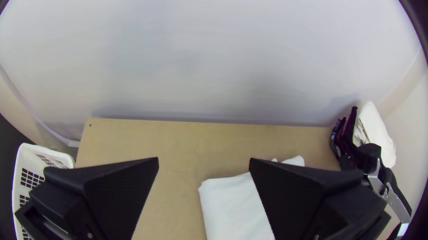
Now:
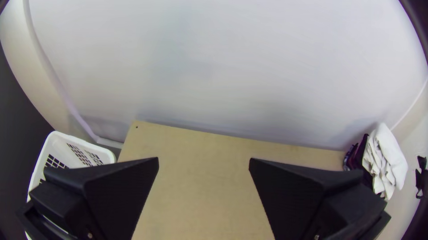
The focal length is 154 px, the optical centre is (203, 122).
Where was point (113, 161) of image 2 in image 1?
[72, 165]
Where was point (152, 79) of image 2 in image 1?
[95, 70]
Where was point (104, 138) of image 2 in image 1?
[74, 140]
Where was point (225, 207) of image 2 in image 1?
[192, 208]
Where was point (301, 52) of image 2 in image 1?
[265, 9]
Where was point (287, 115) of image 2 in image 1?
[260, 91]
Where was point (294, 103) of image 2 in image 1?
[266, 75]
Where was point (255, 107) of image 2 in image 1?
[217, 85]
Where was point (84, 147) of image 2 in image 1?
[48, 155]
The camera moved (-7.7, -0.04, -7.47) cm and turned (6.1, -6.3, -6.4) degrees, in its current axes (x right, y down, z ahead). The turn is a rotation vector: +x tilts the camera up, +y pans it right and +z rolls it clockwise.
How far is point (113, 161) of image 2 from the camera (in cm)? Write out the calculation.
In image 1: (72, 165)
Lens distortion: too large to triangulate
Estimated depth ≈ 42.4 cm
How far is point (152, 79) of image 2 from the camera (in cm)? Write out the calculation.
In image 1: (95, 70)
Lens distortion: too large to triangulate
Estimated depth ≈ 42.0 cm
